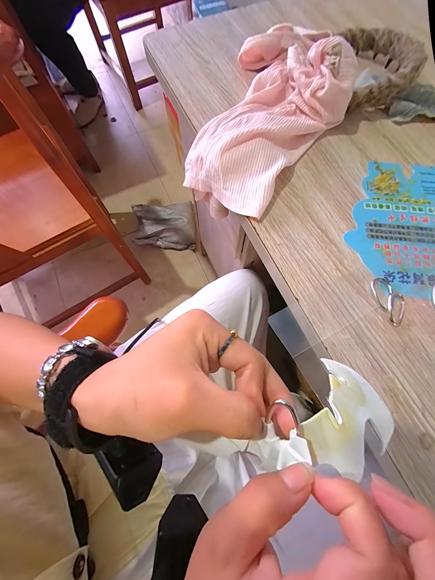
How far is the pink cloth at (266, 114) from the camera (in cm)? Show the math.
Edge pixels: (315, 31), (219, 218)
Real size ≈ 26.4 cm
Size in the image = sqrt((315 - 219)^2 + (218 - 31)^2) = 210 px
Focal length ≈ 240 px
Depth = focal length * real size / size in the image = 240 * 26.4 / 210 = 30.2 cm
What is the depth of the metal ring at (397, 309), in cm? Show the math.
Edge pixels: (396, 291), (396, 327)
Real size ≈ 3.5 cm
Size in the image = 327 - 291 = 36 px
Depth = focal length * real size / size in the image = 240 * 3.5 / 36 = 23.3 cm
